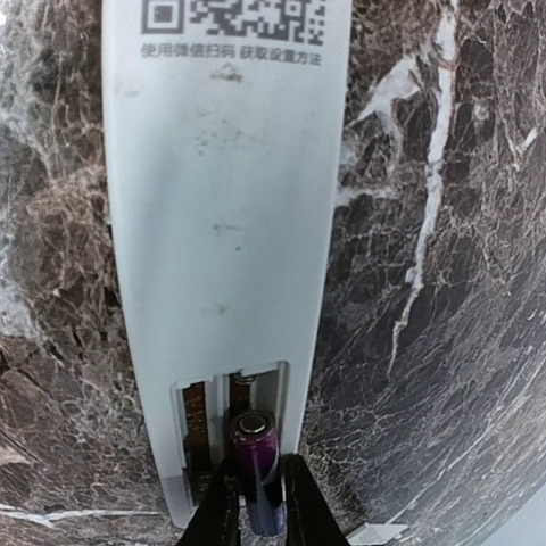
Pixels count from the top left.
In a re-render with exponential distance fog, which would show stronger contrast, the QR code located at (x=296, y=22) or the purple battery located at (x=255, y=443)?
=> the QR code
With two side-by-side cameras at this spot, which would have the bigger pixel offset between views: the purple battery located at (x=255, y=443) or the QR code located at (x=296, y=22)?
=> the QR code
